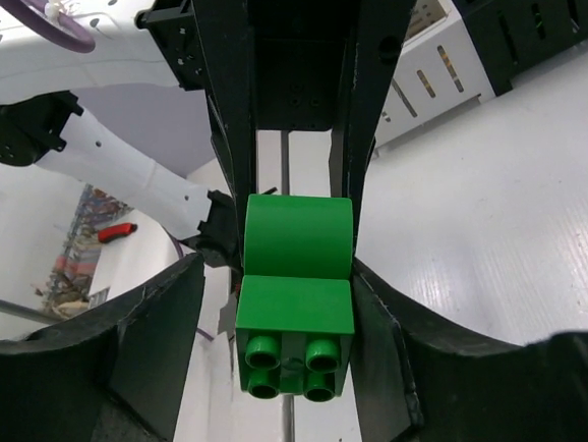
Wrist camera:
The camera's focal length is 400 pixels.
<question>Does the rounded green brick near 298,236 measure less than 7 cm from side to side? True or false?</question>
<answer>True.</answer>
